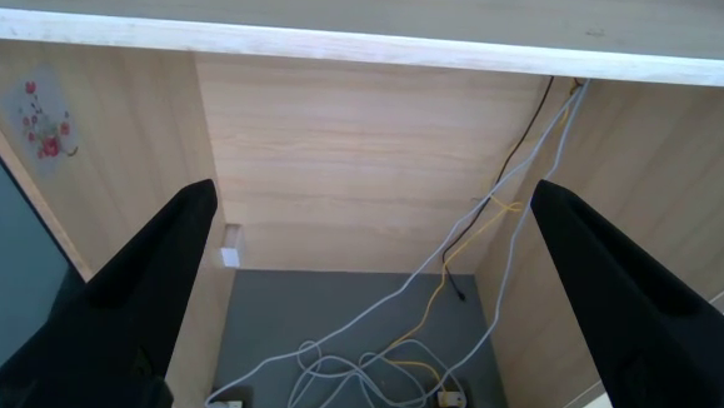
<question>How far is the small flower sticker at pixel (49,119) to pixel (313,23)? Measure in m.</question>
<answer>0.268</answer>
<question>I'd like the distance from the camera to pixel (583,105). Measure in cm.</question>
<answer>83.5</answer>
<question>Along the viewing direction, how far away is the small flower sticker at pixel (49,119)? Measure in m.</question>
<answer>0.356</answer>
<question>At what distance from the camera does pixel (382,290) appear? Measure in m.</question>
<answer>1.245</answer>
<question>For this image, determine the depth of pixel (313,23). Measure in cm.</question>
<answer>23.9</answer>
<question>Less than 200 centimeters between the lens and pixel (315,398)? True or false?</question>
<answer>True.</answer>
